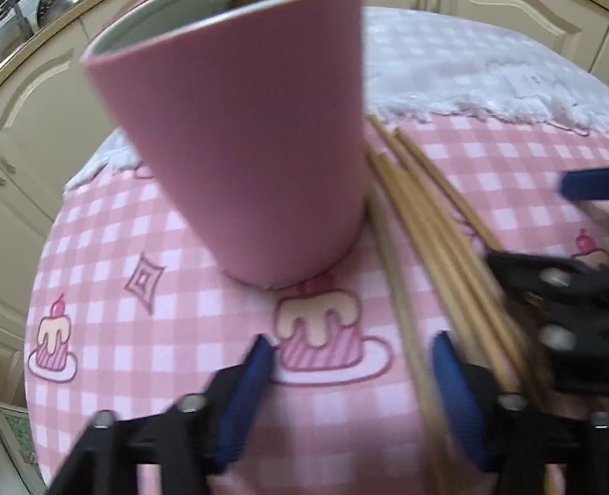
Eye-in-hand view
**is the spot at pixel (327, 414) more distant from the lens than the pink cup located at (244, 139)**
yes

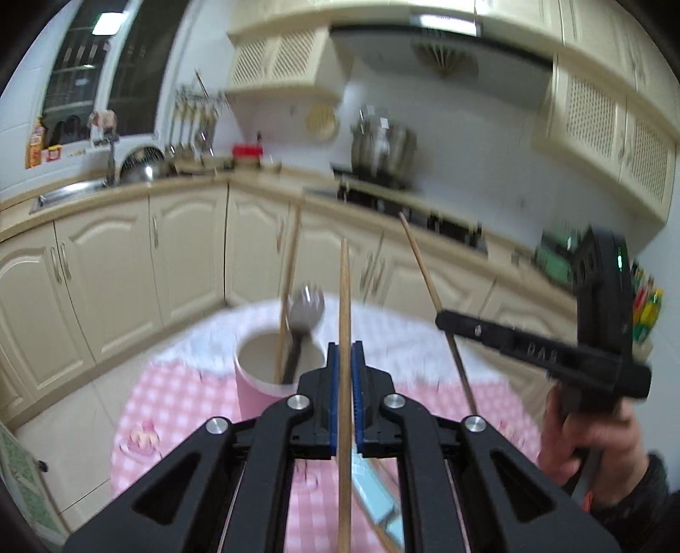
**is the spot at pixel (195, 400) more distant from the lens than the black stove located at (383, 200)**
no

